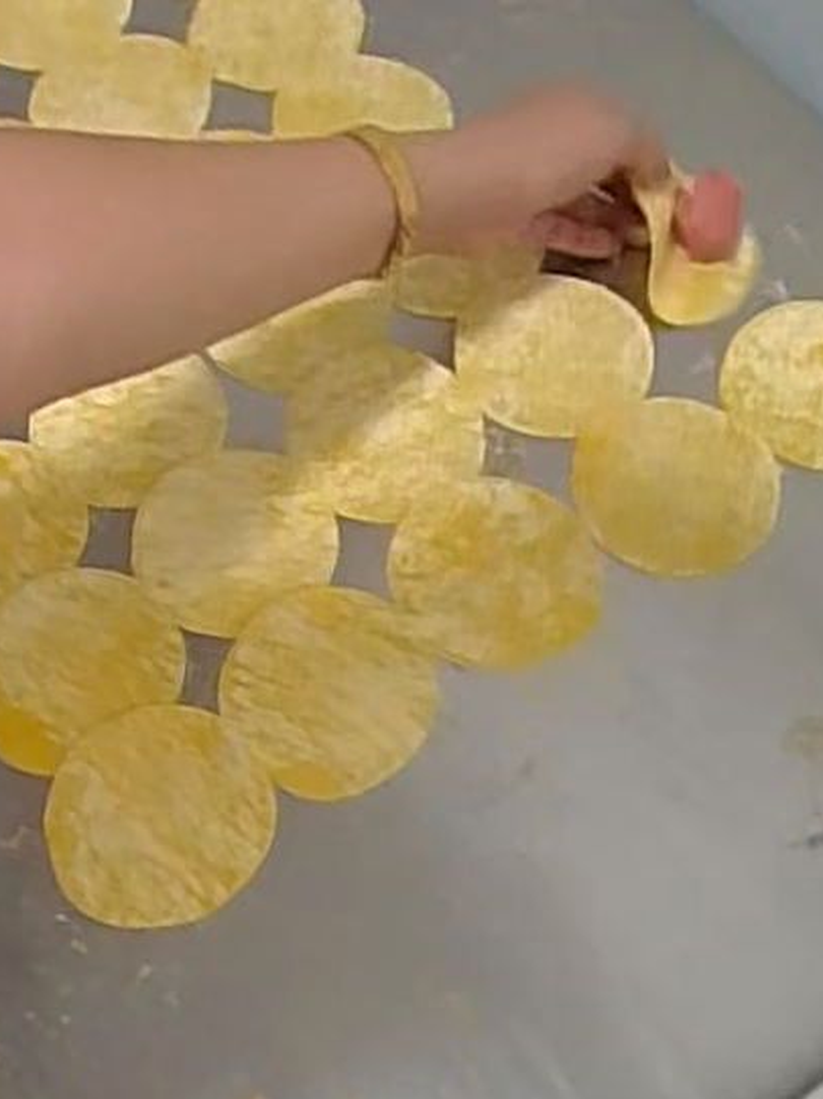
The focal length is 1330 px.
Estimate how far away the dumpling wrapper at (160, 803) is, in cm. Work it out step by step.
Edge pixels: (42, 818), (277, 816)
True span ~ 8.8 cm
Span in the image = sqrt((277 - 42)**2 + (818 - 816)**2) = 235 px
Distance = focal length * true span / span in the image = 1330 * 8.8 / 235 = 49.8 cm
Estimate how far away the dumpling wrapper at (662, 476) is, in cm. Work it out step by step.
Edge pixels: (569, 487), (780, 487)
True span ~ 8.7 cm
Span in the image = 780 - 569 = 211 px
Distance = focal length * true span / span in the image = 1330 * 8.7 / 211 = 54.8 cm
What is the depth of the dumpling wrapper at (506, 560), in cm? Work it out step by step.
Edge pixels: (385, 571), (599, 571)
True span ~ 8.6 cm
Span in the image = 599 - 385 = 214 px
Distance = focal length * true span / span in the image = 1330 * 8.6 / 214 = 53.4 cm
